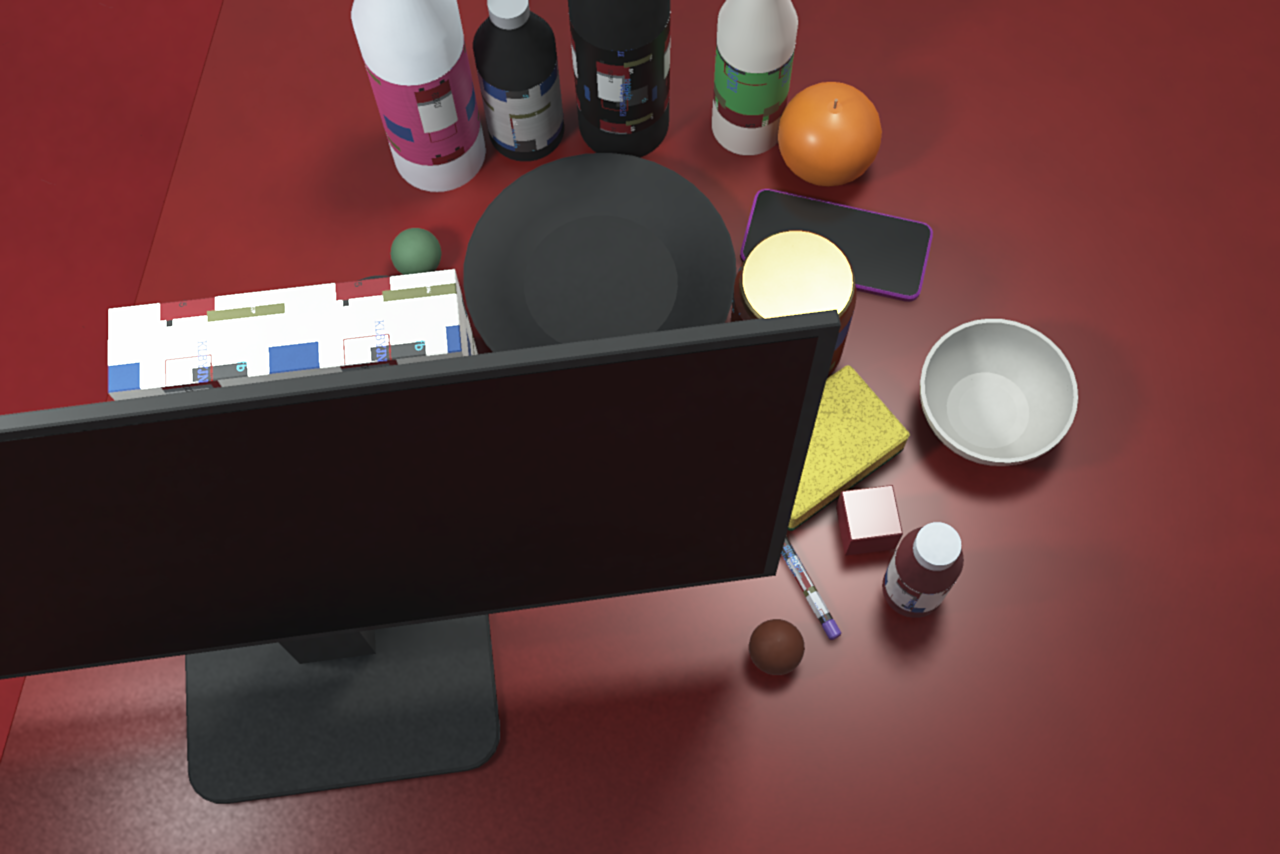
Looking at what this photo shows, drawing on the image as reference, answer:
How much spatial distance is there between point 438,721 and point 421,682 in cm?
3.1

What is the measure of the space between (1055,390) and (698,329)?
0.575 meters

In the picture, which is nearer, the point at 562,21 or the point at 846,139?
the point at 846,139

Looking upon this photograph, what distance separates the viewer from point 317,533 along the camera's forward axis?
0.793 meters

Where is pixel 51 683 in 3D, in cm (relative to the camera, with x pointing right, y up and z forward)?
(-42.5, -18.5, 108.4)

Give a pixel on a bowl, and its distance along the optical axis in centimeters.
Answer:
(998, 392), 115.5 centimeters

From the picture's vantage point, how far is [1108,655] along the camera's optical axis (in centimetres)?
108.2

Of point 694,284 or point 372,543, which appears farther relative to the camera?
point 694,284

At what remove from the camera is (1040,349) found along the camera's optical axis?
1.136 m

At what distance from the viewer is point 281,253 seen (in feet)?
3.978

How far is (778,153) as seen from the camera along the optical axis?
124.2cm

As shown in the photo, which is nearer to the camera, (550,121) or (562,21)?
(550,121)

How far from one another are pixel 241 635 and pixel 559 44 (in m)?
0.597

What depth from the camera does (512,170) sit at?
4.064 feet

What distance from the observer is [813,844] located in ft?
3.398

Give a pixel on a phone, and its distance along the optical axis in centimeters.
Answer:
(860, 233), 120.4 centimeters

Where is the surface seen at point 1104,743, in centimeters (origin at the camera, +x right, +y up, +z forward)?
(32.8, -22.4, 105.9)

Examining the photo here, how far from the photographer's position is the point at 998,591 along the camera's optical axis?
110.1 centimetres

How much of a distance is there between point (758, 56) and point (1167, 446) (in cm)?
42.8
